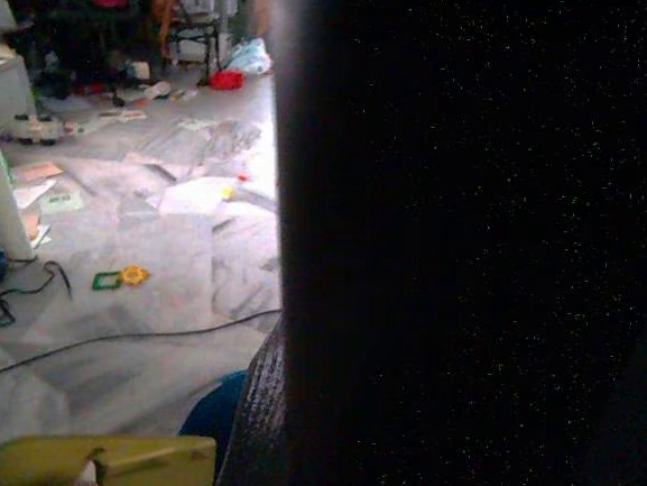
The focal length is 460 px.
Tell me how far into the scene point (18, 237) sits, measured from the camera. 1275 mm, roughly.
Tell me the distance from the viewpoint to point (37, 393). Somewhere near 988 mm.
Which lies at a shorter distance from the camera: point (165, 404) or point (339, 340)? Going with point (339, 340).
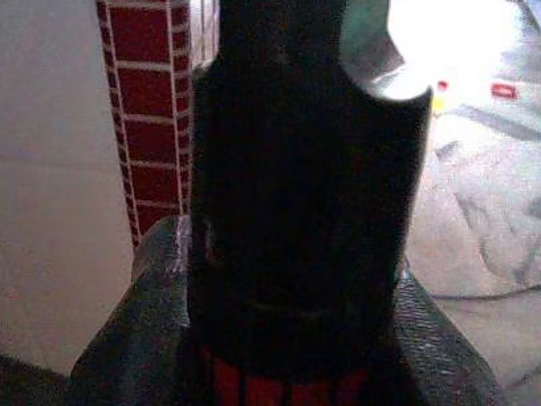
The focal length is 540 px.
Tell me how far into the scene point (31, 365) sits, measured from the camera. 803 mm, roughly.
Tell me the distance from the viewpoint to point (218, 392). Somewhere near 64 mm.
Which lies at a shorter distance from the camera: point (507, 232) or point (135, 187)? Going with point (135, 187).
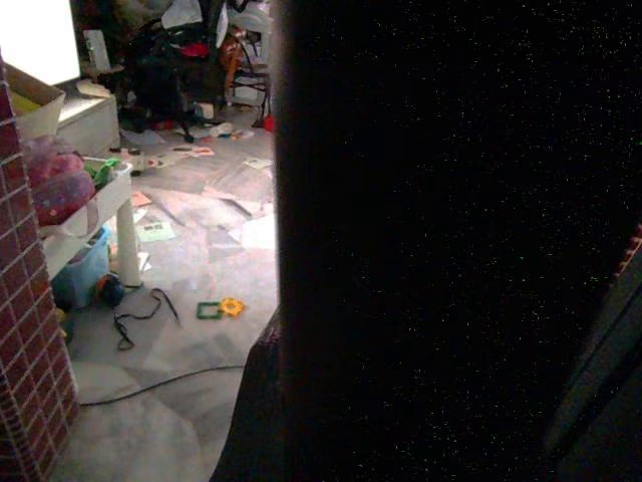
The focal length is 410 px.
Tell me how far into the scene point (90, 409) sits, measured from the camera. 925 mm, roughly.
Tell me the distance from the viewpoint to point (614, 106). Somewhere near 63 mm.
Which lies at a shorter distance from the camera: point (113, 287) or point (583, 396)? Going with point (583, 396).
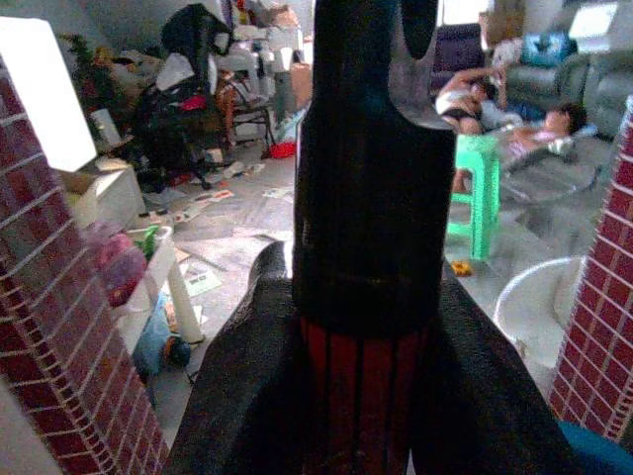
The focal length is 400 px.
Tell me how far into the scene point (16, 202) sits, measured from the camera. 472 mm, roughly.
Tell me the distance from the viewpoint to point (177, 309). Somewhere near 1208 mm.
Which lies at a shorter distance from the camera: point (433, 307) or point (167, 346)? Going with point (433, 307).
